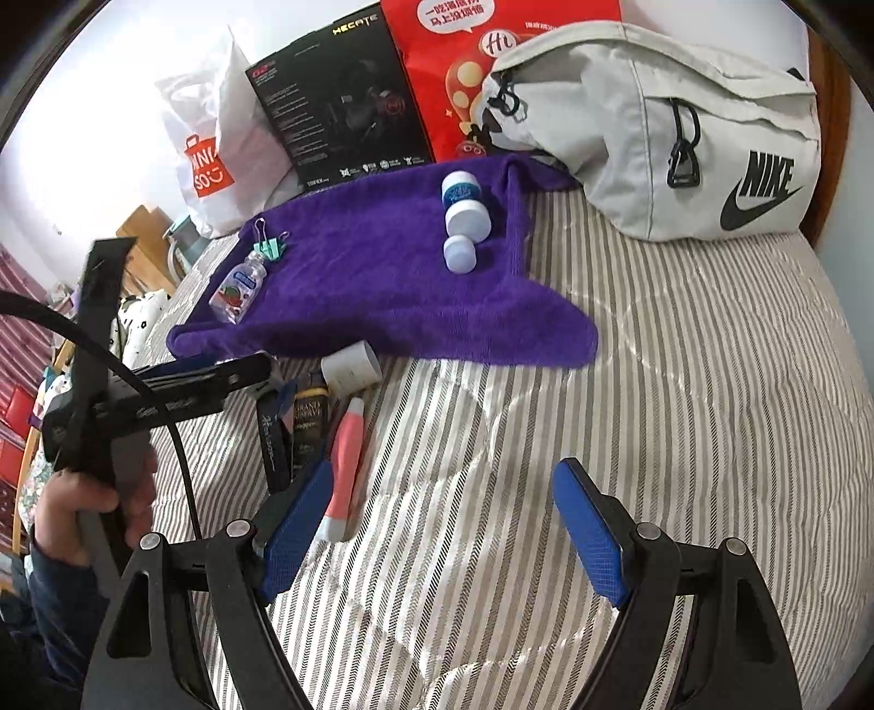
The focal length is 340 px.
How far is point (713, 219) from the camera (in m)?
0.180
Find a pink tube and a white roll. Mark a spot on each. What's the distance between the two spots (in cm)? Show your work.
Pink tube: at (346, 465), depth ≈ 18.2 cm
White roll: at (353, 369), depth ≈ 20.2 cm
Difference in the image plane ≈ 5.5 cm
Depth difference = 20.2 − 18.2 = 2.0 cm
Straight-line distance = √(difference in the image plane² + depth difference²) = √(5.5² + 2.0²) = 5.9 cm
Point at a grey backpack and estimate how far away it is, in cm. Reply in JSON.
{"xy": [656, 131], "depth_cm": 14.7}
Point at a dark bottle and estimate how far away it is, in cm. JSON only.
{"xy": [310, 432], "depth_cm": 18.2}
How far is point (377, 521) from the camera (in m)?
0.172
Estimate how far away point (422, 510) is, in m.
0.170
